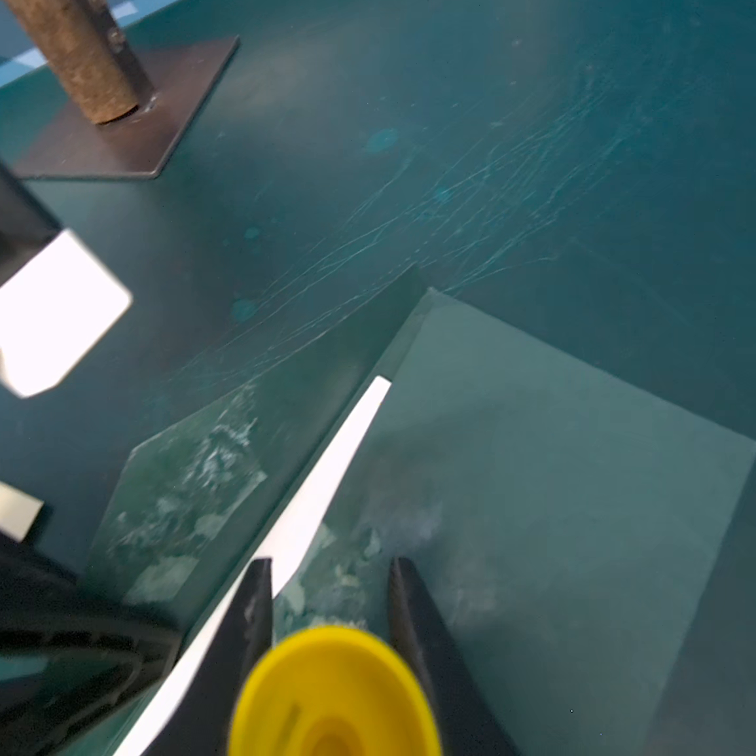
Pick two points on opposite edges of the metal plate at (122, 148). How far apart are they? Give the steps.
True span ≈ 16.0 cm
Edge pixels: (55, 178), (228, 60)
Apparent span = sqrt((228 - 55)^2 + (178 - 60)^2) = 209 px
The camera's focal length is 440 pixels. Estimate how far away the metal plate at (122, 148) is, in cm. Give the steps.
Depth = focal length * true span / apparent span = 440 * 16.0 / 209 = 33.7 cm
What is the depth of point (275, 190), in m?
0.263
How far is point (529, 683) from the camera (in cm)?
12.5
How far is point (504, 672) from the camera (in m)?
0.127
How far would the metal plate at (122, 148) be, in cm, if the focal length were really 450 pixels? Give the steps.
Depth = focal length * true span / apparent span = 450 * 16.0 / 209 = 34.4 cm
